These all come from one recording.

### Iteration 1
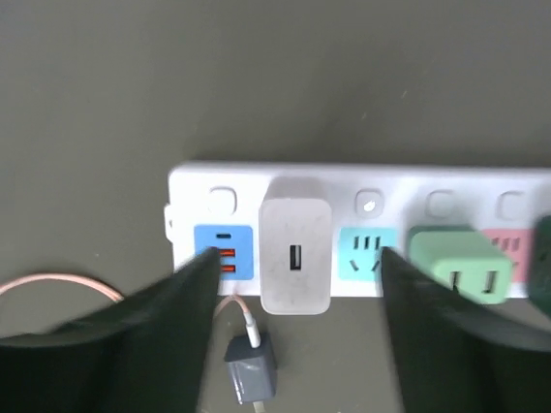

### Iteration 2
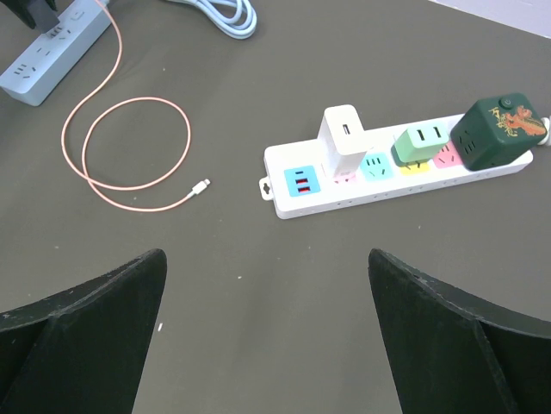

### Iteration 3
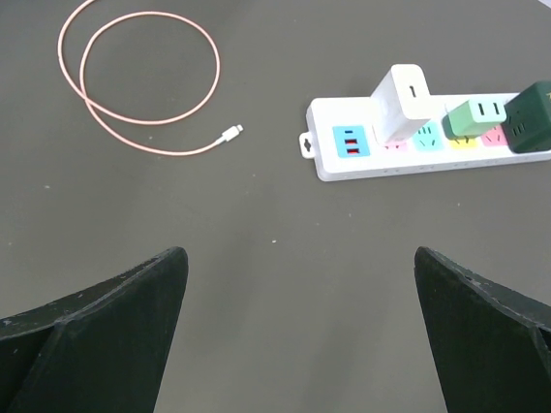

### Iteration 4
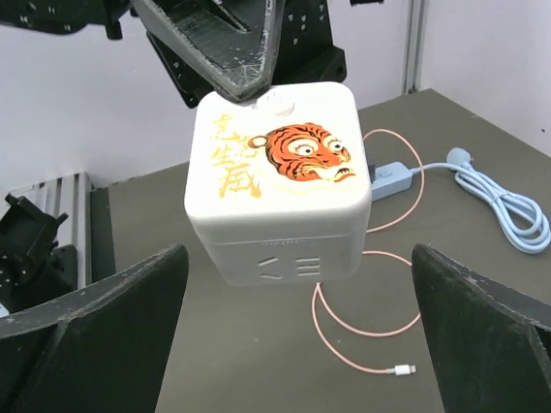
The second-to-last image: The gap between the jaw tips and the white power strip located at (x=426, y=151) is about 28 cm.
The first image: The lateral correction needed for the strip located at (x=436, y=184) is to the right.
